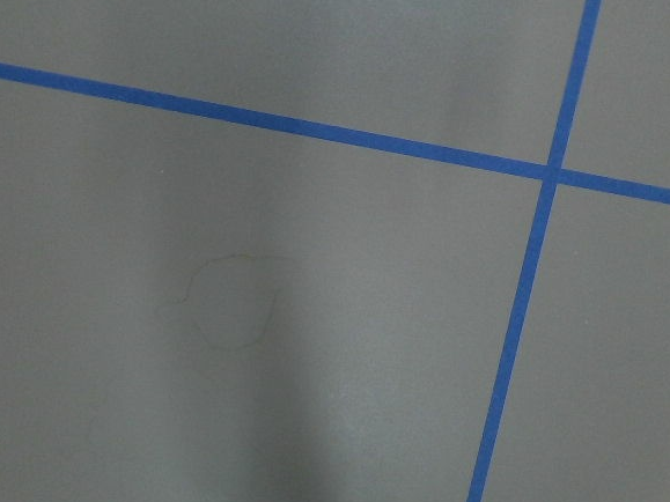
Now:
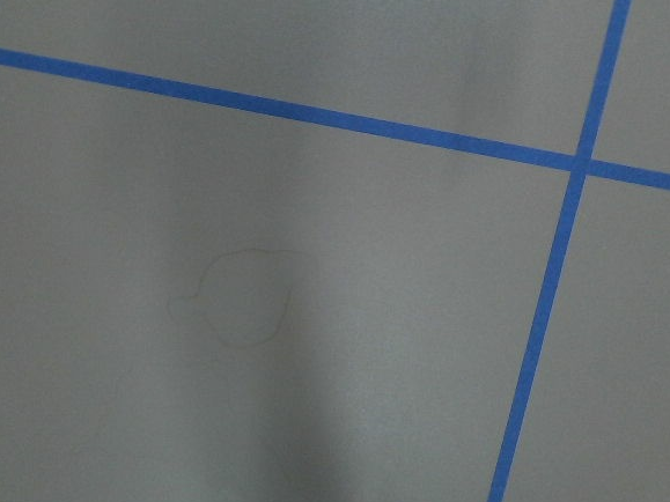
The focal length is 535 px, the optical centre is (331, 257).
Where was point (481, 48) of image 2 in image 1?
[457, 64]
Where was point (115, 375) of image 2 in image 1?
[105, 378]
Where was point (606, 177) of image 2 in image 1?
[576, 186]
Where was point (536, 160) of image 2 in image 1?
[510, 170]
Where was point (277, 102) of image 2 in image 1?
[263, 114]
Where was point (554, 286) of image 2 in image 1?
[529, 290]
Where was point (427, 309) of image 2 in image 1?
[408, 312]
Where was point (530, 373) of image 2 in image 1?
[507, 373]
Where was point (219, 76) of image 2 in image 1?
[208, 90]
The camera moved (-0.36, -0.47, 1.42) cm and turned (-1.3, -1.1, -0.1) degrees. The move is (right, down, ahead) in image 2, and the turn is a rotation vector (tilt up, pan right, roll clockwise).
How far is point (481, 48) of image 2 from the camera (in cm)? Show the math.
Same point in image 1: (457, 64)
Lens distortion: small
With the camera's turn undone = (457, 64) rotated by (1.3, 1.1, 0.1) degrees = (469, 49)
Shift in x = 469 - 481 = -12 px
Pixels from centre = 469 - 331 = 138 px
Depth = (focal length × move right - pixels from centre × move ahead) / shift = (535 × (-0.36) - 138 × 1.42) / (-12) = (-192.6 - 195.96) / (-12) = -388.56 / (-12) = 32.4 cm
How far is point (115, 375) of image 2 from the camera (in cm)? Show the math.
Same point in image 1: (105, 378)
Lens distortion: small
With the camera's turn undone = (105, 378) rotated by (1.3, 1.1, 0.1) degrees = (118, 364)
Shift in y = 364 - 375 = -11 px
Pixels from centre = 364 - 257 = 107 px
Depth = (focal length × move down - pixels from centre × move ahead) / shift = (535 × (-0.47) - 107 × 1.42) / (-11) = (-251.45 - 151.94) / (-11) = -403.39 / (-11) = 36.7 cm
